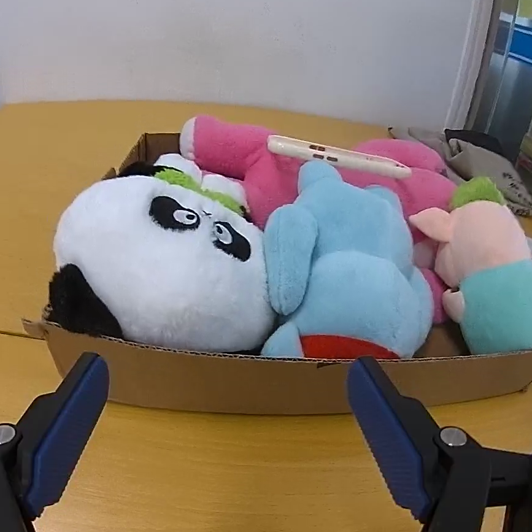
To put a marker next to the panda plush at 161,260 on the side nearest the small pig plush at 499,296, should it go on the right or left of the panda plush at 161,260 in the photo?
right
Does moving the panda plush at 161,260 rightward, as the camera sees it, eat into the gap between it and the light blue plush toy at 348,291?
yes
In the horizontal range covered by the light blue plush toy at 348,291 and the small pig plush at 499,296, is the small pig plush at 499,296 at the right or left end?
right
